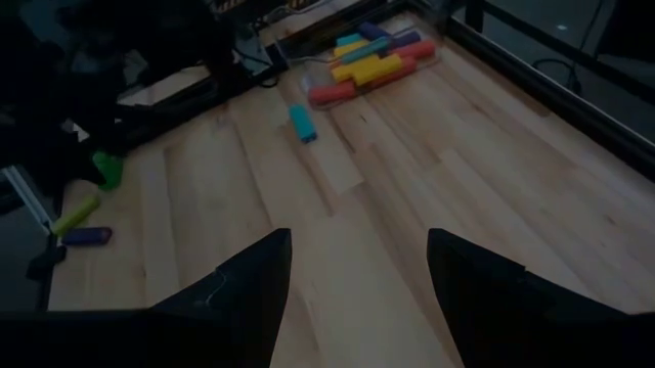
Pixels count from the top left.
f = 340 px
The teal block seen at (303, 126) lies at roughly 510 mm from the camera.
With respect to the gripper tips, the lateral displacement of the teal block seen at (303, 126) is 52 mm left.
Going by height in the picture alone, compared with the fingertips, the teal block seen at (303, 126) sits higher.
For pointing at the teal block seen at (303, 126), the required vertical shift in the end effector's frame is down.
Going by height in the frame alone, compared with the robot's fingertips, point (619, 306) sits lower.
